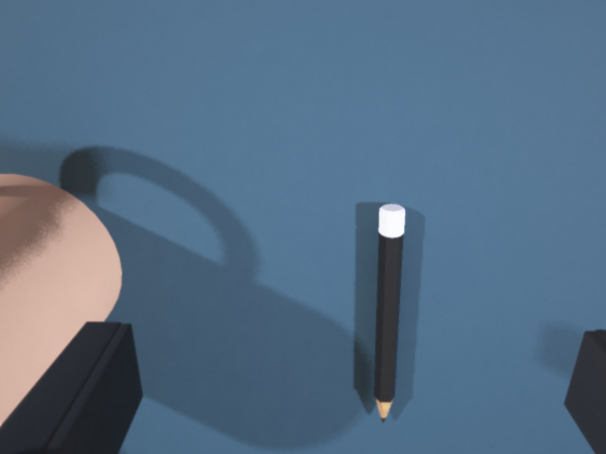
### Based on this photo, what's the distance between the pencil located at [388, 304] and point [49, 251]?
(a) 14.0 centimeters
(b) 3.3 centimeters
(c) 29.0 centimeters
(d) 6.8 centimeters
a

### Based on this photo, what's the distance between point [13, 184] and point [492, 58]?
(a) 19.7 centimeters
(b) 9.6 centimeters
a

### Based on this photo, what's the distance between point [2, 131] and point [353, 42]?
(a) 25.8 centimeters
(b) 14.8 centimeters
(c) 44.9 centimeters
b

### Based on this photo, what's the distance between point [104, 121] and point [501, 56]?
(a) 1.9 centimeters
(b) 3.8 centimeters
(c) 15.8 centimeters
(d) 7.8 centimeters
c

### Judging by depth only, is the pencil located at [388, 304] nearer to the viewer than point [353, 42]?
(a) No
(b) Yes
a

